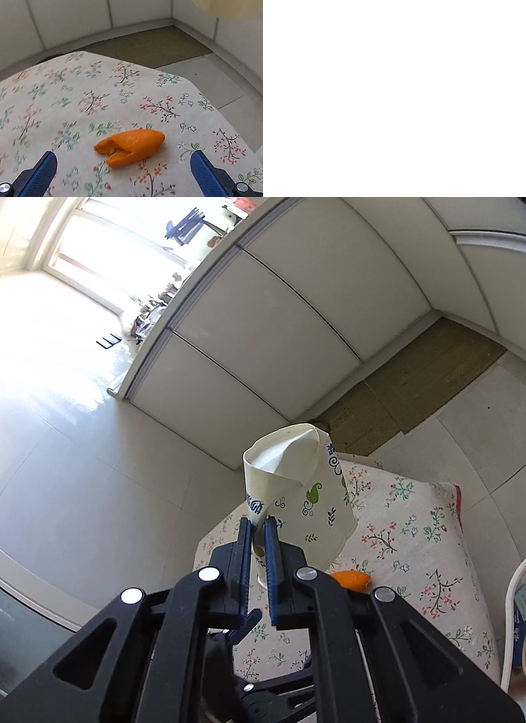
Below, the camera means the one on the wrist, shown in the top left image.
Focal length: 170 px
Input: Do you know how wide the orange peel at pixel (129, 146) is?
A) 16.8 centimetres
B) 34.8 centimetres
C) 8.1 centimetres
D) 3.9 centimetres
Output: D)
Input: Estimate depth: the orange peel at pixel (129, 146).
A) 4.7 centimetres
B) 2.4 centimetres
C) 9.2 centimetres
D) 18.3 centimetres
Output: D)
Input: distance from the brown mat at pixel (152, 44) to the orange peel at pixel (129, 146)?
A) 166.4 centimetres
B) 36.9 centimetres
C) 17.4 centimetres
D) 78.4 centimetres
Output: D)
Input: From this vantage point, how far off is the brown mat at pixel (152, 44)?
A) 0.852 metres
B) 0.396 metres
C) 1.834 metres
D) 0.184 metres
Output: A)
